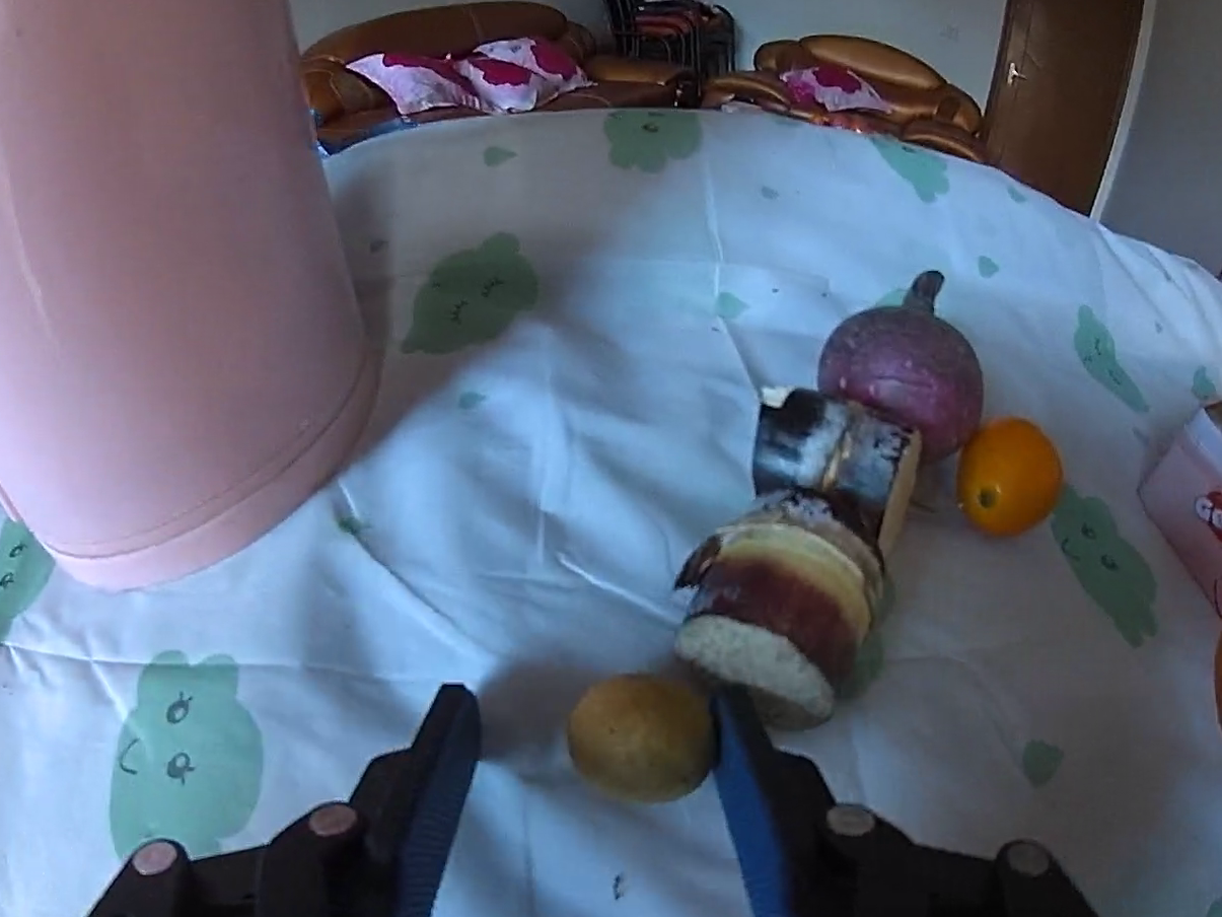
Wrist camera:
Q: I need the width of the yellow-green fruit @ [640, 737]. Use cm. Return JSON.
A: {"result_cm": 2.6}
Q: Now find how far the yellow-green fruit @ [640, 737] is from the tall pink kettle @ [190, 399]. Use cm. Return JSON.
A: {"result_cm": 12.9}
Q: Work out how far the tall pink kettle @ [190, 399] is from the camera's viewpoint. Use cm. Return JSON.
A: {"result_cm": 12.6}
